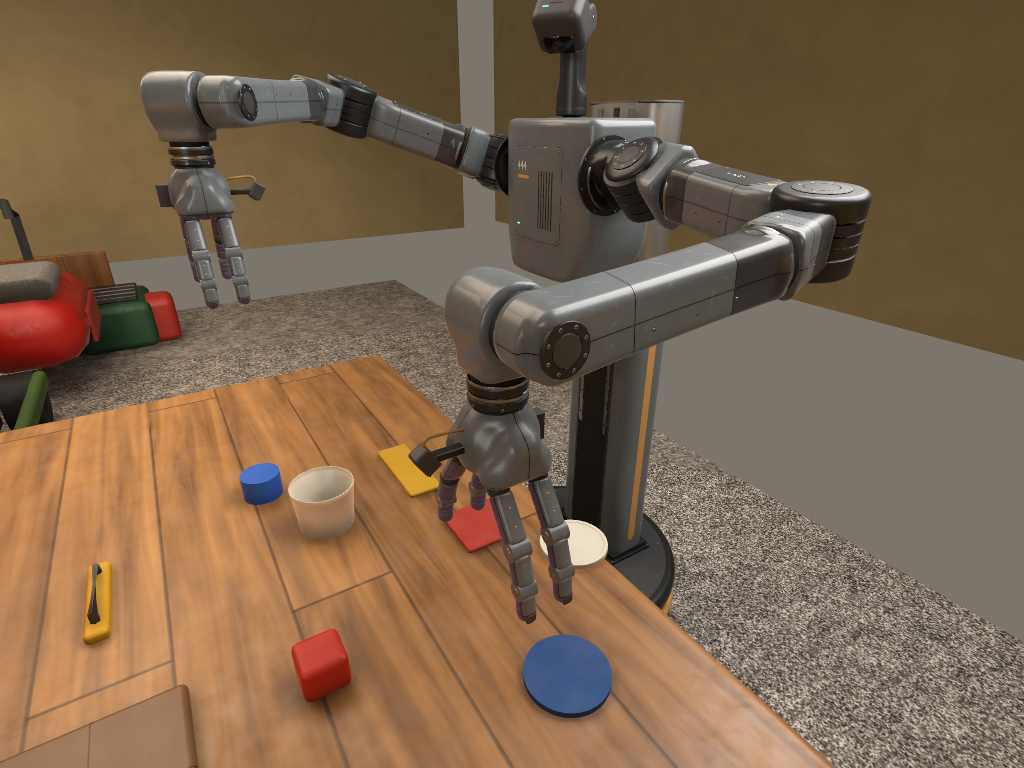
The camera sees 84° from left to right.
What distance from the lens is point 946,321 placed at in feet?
12.498

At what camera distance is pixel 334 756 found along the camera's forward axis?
577 millimetres

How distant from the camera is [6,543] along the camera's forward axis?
86.6 centimetres

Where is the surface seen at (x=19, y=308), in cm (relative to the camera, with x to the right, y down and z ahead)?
(-236.9, -36.3, 270.7)

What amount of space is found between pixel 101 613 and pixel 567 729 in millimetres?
607

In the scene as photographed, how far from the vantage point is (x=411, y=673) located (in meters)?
0.664

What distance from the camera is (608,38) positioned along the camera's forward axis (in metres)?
5.772

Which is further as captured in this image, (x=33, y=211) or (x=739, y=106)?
(x=33, y=211)

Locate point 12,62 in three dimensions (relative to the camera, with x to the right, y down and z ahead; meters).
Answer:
(-4.405, -2.835, 4.964)

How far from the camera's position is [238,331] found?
3956 millimetres

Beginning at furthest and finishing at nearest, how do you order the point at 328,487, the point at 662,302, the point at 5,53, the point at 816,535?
the point at 5,53 > the point at 816,535 > the point at 328,487 > the point at 662,302

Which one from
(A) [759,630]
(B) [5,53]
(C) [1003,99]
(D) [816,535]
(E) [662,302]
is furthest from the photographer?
(B) [5,53]

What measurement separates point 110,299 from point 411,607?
3732mm

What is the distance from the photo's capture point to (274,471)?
97.1cm

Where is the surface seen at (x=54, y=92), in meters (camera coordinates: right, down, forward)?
(-4.206, -2.680, 5.175)

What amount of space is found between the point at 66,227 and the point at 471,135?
6.196 metres

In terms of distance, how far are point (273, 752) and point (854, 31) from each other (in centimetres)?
506.6

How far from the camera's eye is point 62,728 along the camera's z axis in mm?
603

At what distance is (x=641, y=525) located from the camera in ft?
5.456

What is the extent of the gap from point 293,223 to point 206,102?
21.189 feet

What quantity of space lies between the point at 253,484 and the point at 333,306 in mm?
3779

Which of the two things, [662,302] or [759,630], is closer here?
[662,302]

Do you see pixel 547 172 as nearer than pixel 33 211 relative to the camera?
Yes
